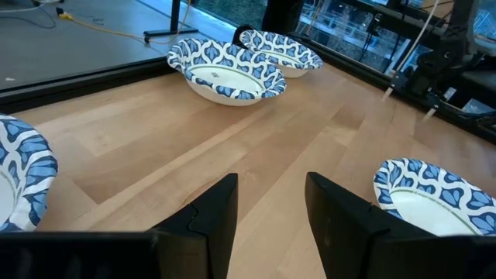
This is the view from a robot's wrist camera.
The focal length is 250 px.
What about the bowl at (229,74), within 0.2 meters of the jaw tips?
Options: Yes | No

No

